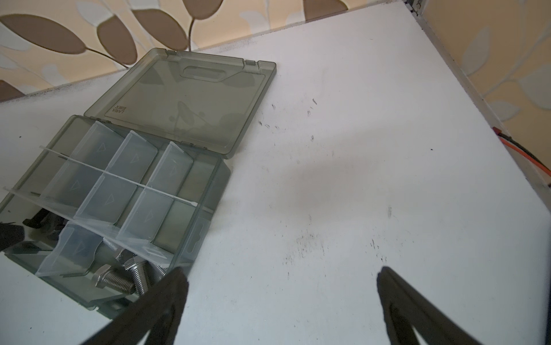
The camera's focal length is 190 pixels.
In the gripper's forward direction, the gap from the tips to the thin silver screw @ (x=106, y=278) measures 3.9 inches.
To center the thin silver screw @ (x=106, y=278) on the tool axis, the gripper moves 8.7 inches to the left and 5.5 inches down.
